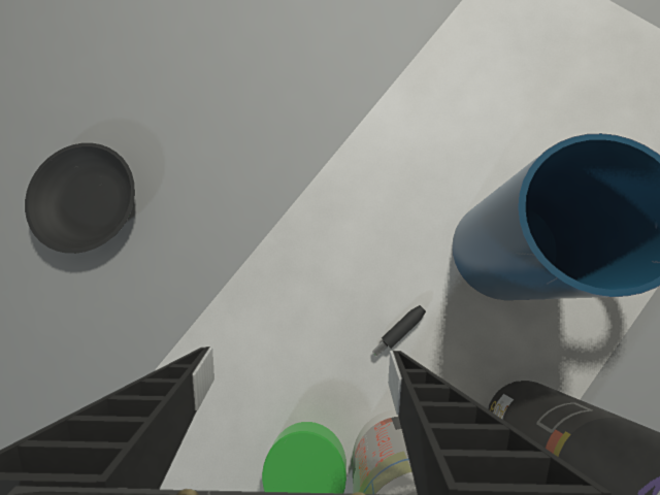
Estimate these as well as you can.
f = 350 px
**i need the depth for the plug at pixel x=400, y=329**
23.8 cm

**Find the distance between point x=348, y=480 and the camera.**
23.4 cm

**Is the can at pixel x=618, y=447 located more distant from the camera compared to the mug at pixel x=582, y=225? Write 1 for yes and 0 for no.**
0

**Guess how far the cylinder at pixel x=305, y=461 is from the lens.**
21.8 cm

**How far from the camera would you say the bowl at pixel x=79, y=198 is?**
27.5 cm

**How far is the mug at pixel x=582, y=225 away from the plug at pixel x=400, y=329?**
12.9 cm

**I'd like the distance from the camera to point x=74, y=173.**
27.8 cm

